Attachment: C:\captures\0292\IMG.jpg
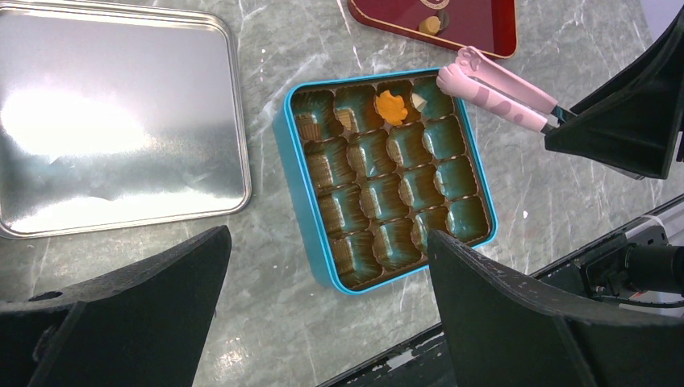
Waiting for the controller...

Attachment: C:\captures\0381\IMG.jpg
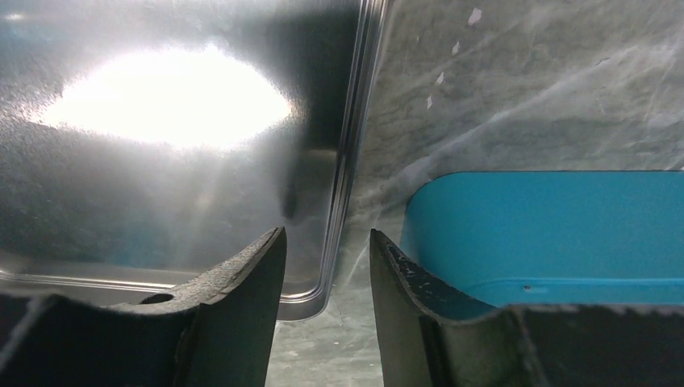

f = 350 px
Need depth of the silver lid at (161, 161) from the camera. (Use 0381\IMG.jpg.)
13.8 centimetres
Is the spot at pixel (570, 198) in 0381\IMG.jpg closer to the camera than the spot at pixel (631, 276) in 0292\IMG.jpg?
yes
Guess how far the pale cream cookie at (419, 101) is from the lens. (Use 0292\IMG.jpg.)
36.3 centimetres
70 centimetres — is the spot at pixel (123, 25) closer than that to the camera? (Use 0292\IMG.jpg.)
yes
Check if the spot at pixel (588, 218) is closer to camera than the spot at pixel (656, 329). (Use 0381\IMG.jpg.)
no
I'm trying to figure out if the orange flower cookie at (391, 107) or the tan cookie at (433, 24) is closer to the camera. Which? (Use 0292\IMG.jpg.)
the orange flower cookie
